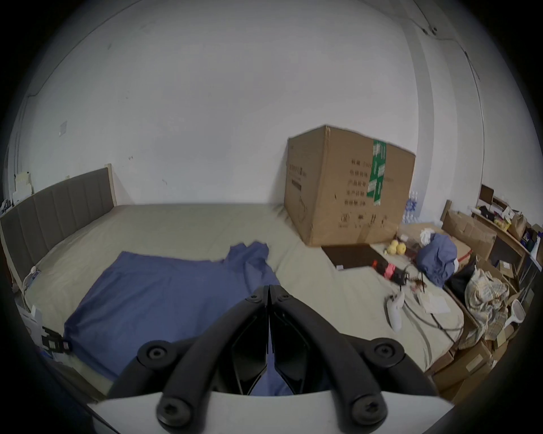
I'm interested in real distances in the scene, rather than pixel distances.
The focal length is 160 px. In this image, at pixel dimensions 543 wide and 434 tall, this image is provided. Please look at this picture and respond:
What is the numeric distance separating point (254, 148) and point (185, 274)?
0.904 metres

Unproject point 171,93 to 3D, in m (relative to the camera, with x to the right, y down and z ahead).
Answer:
(-0.728, -0.905, 0.788)

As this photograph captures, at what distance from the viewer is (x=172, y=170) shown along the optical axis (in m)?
1.018

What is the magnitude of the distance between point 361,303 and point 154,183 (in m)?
1.442

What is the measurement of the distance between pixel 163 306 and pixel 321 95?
143.7 cm

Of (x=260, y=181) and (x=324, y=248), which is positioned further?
(x=260, y=181)

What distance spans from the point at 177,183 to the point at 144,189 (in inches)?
12.96

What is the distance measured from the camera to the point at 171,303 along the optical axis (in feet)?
1.100

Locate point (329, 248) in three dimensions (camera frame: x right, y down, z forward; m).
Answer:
(0.252, 0.133, 0.662)

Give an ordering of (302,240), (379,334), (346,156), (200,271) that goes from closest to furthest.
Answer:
(379,334) → (200,271) → (346,156) → (302,240)

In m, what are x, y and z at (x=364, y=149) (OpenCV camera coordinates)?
(0.360, -0.266, 0.524)

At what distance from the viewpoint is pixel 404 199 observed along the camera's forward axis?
63.3 cm

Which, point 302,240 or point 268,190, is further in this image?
point 268,190

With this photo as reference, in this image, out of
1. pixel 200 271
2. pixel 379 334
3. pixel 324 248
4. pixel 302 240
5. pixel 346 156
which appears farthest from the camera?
pixel 302 240

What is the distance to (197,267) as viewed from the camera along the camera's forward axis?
1.601 feet

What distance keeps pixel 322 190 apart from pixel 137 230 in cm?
91.1

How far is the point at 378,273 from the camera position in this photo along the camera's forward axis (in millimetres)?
494

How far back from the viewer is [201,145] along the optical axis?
38.84 inches

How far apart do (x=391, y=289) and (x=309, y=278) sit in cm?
30.2

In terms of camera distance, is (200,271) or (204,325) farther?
(200,271)

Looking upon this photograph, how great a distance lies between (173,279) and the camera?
417mm

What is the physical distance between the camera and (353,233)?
0.668 m

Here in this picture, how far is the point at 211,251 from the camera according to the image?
578mm
